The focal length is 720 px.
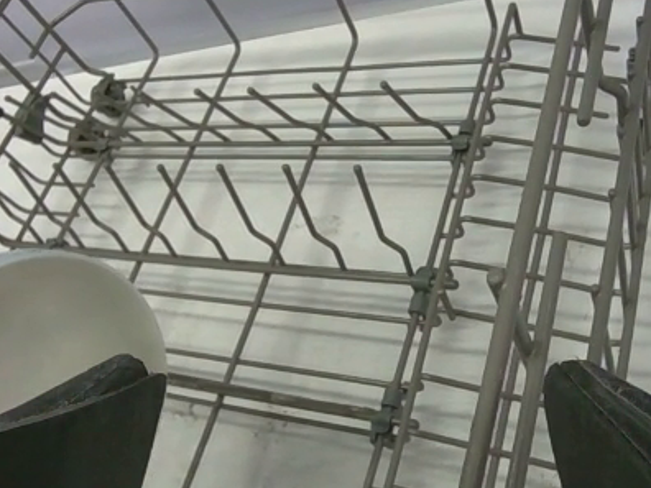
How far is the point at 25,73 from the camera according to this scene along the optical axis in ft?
2.59

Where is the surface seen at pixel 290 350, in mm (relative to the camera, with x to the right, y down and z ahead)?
(-23, 71, 472)

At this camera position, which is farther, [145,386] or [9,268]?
[9,268]

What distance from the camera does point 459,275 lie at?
1.466 feet

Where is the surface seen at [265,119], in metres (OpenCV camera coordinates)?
(-0.048, -0.101, 0.595)

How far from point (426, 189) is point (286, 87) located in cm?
17.3

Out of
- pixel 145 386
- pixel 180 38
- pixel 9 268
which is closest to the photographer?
pixel 145 386

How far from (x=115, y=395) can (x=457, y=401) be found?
306 mm

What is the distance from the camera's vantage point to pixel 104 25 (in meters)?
0.68

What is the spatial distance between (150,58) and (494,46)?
342mm

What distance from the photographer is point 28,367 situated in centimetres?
28.5

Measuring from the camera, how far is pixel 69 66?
0.73 meters

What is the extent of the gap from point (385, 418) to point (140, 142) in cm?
35.9

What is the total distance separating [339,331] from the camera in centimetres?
46.4

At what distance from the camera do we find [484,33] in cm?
53.9

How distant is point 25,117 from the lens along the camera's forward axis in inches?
24.83

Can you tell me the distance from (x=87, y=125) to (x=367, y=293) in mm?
343

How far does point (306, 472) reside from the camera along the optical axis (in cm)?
42.1

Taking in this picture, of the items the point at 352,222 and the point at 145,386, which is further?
the point at 352,222

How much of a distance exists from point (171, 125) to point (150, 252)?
5.06 inches

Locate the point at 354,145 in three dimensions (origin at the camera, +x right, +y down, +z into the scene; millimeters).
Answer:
(22, -71, 522)

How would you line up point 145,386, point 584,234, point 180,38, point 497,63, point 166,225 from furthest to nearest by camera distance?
point 180,38
point 166,225
point 497,63
point 584,234
point 145,386

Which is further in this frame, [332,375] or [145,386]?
[332,375]
